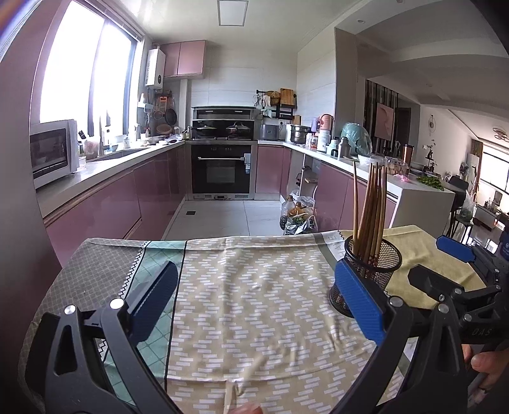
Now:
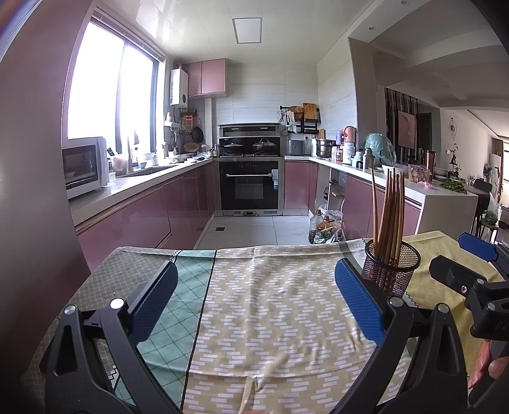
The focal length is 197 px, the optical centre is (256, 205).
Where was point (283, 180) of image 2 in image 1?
[256, 164]
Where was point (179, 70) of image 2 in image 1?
[157, 50]
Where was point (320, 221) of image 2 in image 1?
[292, 207]
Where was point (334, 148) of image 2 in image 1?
[309, 135]
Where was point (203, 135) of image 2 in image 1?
[177, 117]
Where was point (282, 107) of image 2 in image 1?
[258, 91]
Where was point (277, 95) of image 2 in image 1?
[254, 79]
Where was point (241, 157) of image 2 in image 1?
[214, 140]
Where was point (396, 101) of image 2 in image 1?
[376, 93]
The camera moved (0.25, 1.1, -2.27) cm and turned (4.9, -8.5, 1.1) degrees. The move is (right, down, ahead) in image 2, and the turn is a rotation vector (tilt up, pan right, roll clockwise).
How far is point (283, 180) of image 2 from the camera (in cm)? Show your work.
Same point in image 1: (256, 164)
Lens distortion: small
Without the rotation = (256, 164) rotated by (-4.9, 8.5, -1.1) degrees = (285, 181)
Shift in x = 285 - 283 = 2 px, too small to triangulate
Estimated depth ≈ 248.1 cm
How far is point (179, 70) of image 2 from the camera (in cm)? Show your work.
Same point in image 1: (157, 50)
Lens distortion: too large to triangulate
Estimated depth ≈ 197.9 cm
